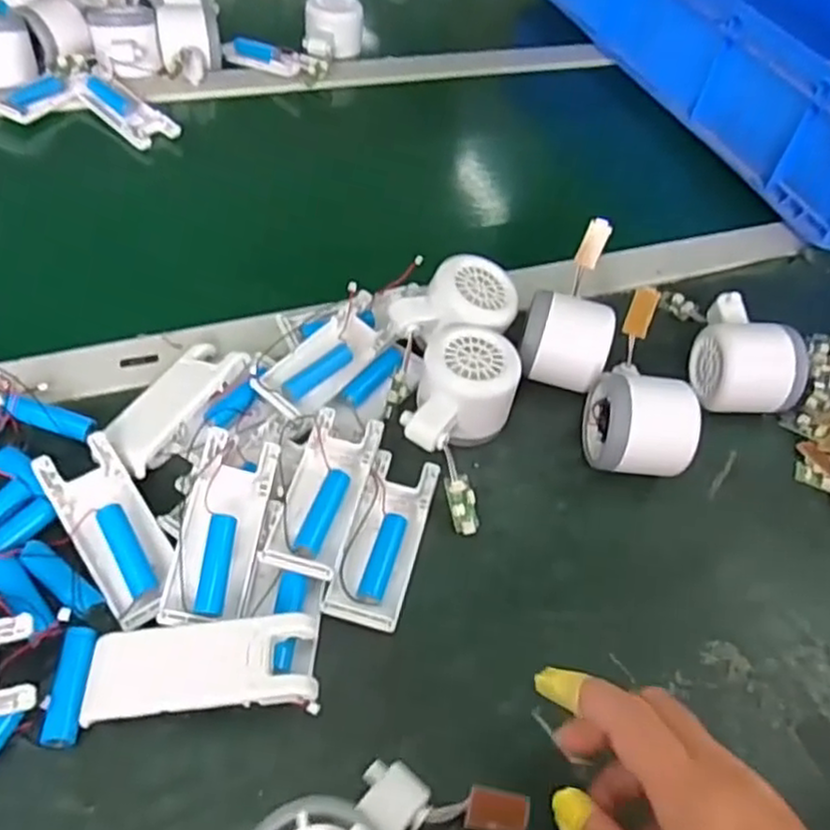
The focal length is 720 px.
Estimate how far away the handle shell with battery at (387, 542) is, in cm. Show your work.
Endpoints: (389, 452), (339, 619)
Real size ~ 9.6 cm
Apparent size = sqrt((389 - 339)**2 + (619 - 452)**2) = 174 px
Depth = focal length * real size / apparent size = 720 * 9.6 / 174 = 39.7 cm
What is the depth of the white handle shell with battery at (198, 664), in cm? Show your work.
Endpoints: (85, 683), (314, 659)
Real size ~ 10.6 cm
Apparent size = sqrt((314 - 85)**2 + (683 - 659)**2) = 230 px
Depth = focal length * real size / apparent size = 720 * 10.6 / 230 = 33.2 cm
